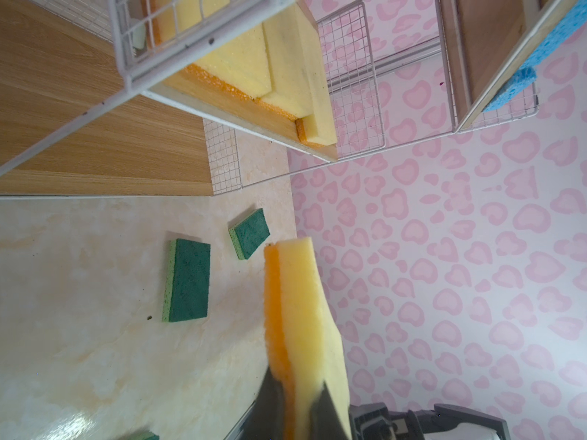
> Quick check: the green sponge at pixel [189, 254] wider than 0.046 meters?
Yes
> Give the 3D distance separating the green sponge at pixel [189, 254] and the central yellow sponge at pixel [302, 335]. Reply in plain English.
A string stretched from the green sponge at pixel [189, 254] to the central yellow sponge at pixel [302, 335] would measure 0.360 meters.
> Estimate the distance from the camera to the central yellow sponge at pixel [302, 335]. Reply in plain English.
The camera sees the central yellow sponge at pixel [302, 335] at a depth of 0.076 meters.
